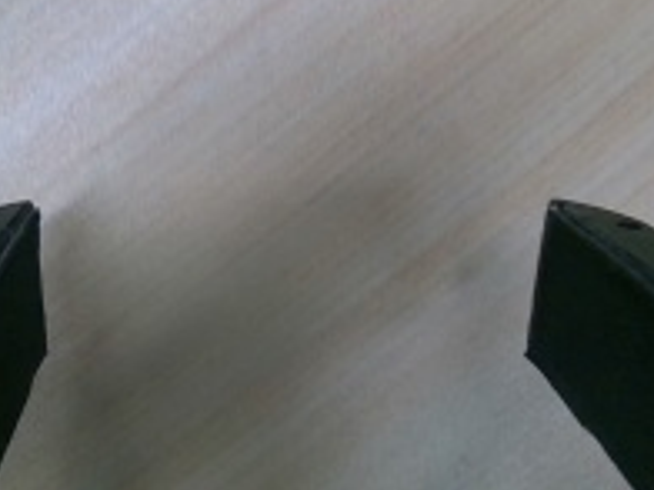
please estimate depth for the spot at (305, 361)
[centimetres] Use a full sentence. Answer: From the lens, the spot at (305, 361) is about 12.2 cm away.
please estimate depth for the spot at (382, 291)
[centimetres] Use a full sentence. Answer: From the lens, the spot at (382, 291) is about 12.3 cm away.
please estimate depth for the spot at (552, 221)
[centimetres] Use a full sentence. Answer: From the lens, the spot at (552, 221) is about 9.6 cm away.
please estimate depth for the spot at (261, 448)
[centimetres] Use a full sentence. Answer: From the lens, the spot at (261, 448) is about 12.2 cm away.
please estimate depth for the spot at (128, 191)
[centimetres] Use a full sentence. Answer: From the lens, the spot at (128, 191) is about 11.2 cm away.
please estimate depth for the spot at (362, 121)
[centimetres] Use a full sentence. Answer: From the lens, the spot at (362, 121) is about 11.9 cm away.
